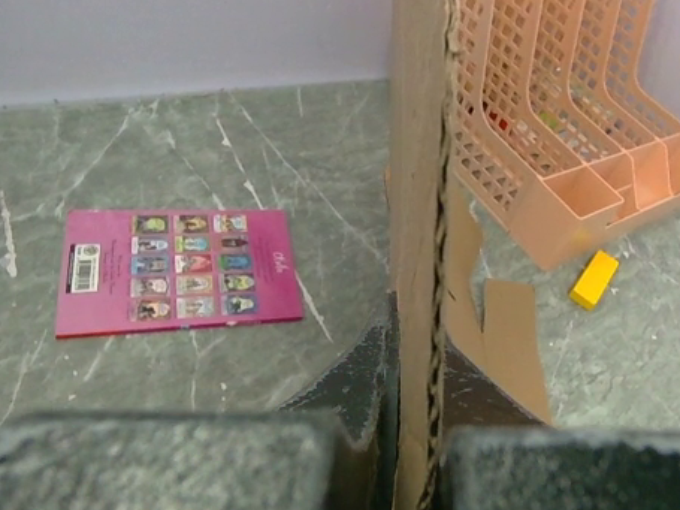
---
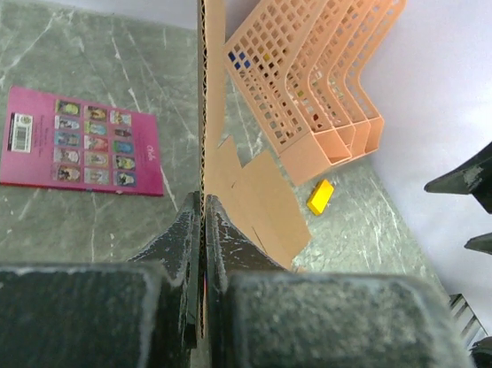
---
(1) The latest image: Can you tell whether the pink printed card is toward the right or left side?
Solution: Left.
